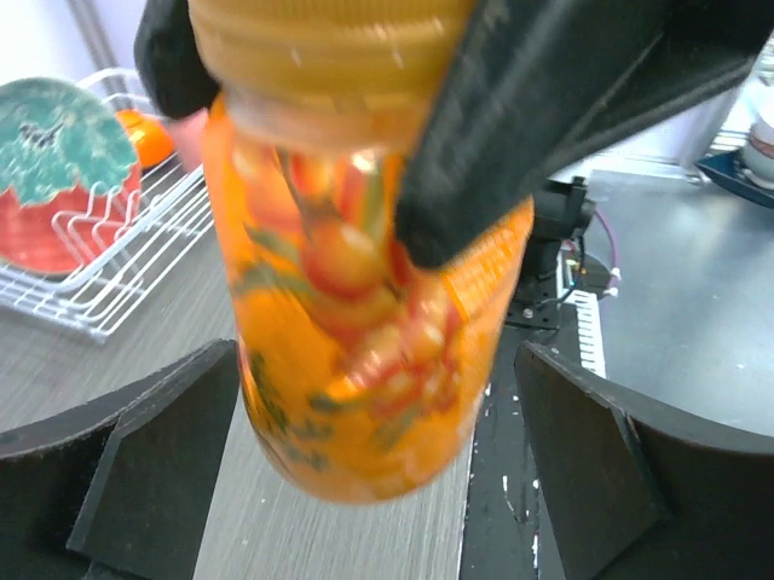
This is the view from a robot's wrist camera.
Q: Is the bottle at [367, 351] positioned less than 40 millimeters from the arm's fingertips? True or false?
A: false
